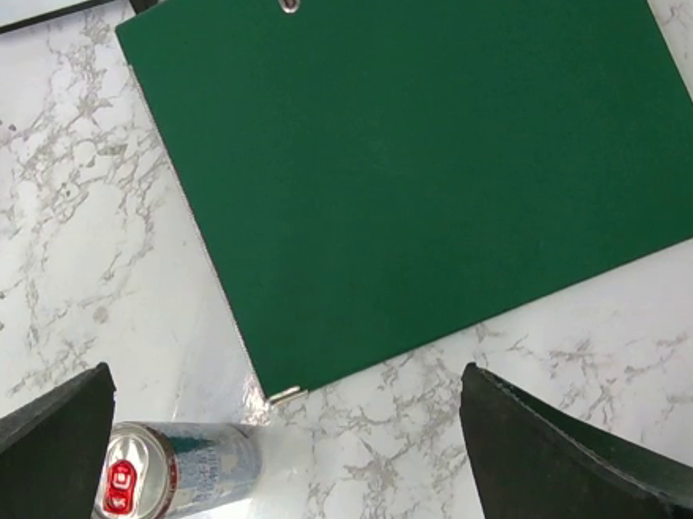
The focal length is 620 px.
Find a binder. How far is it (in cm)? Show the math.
Location: (427, 122)
Edge pixels: (191, 207), (653, 17)
Span in pixels = √((653 - 191)² + (207 - 17)²) = 500 px
True span ≈ 31.1 cm
Distance from the camera = focal length · true span / span in pixels = 620 · 31.1 / 500 = 38.6 cm
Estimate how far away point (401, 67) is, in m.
0.392
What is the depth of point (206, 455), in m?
0.327
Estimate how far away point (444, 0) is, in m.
0.386
